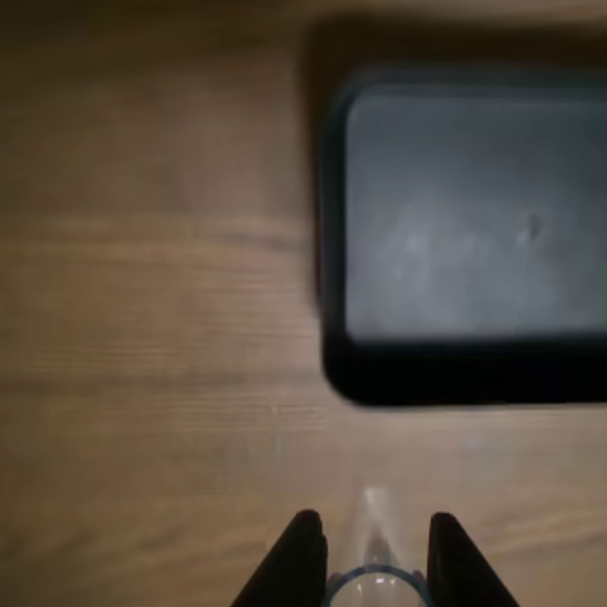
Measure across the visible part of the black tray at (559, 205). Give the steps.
Physical size ≈ 14.5 cm
Opposite edges: (566, 72), (566, 401)
Size in pixels = 401 − 72 = 329 px
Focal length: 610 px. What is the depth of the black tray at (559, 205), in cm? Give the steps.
Depth = focal length × physical size ÷ size in pixels = 610 × 14.5 ÷ 329 = 26.9 cm
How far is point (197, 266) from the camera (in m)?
0.267
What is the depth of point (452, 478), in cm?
31.6
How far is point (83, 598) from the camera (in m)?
0.329
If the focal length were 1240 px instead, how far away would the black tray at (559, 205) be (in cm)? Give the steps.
Depth = focal length × physical size ÷ size in pixels = 1240 × 14.5 ÷ 329 = 54.7 cm
